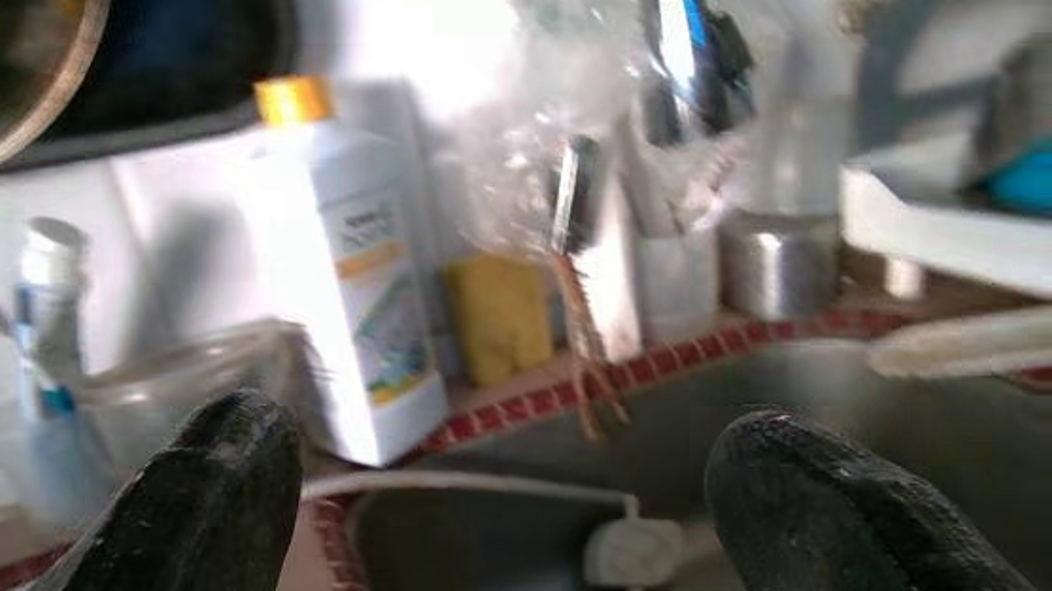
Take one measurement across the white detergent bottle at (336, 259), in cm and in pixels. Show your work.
True span ≈ 22.9 cm
Edge pixels: (304, 78), (374, 464)
Span in the image = sqrt((374 - 304)^2 + (464 - 78)^2) = 392 px
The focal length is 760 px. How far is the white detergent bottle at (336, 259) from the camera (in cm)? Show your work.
Distance = focal length * true span / span in the image = 760 * 22.9 / 392 = 44.4 cm
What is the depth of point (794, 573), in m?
0.08
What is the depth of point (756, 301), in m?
0.58
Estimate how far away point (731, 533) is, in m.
0.10
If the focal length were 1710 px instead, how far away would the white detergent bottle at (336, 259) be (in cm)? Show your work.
Distance = focal length * true span / span in the image = 1710 * 22.9 / 392 = 99.9 cm
